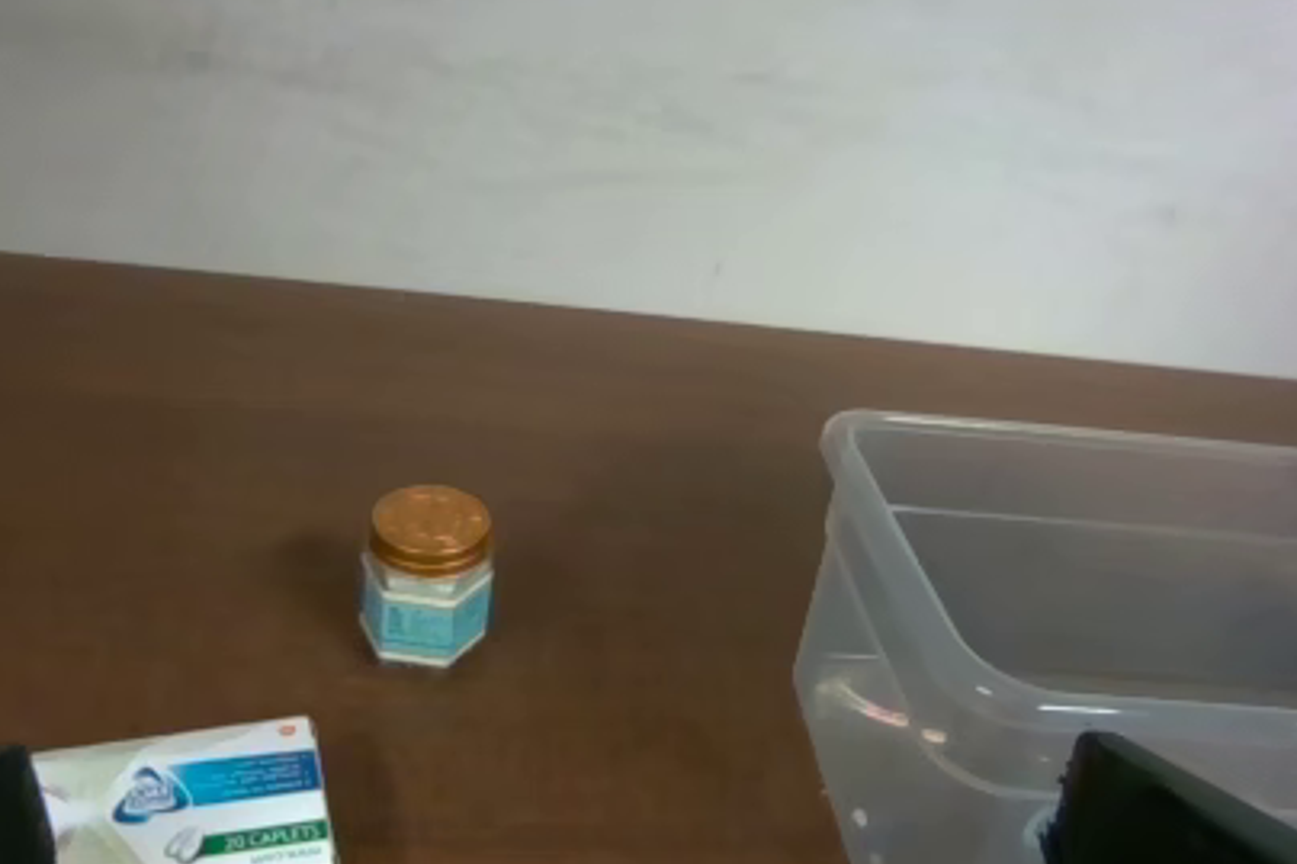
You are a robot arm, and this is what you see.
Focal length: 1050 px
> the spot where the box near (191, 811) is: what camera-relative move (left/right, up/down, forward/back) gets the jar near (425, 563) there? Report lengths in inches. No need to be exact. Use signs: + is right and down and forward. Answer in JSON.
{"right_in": -2, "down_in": 2, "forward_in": -3}
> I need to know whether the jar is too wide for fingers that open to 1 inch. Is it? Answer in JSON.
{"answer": true}
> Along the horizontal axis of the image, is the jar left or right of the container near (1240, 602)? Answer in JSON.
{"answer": "left"}
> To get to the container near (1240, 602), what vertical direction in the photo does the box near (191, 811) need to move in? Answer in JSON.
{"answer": "up"}
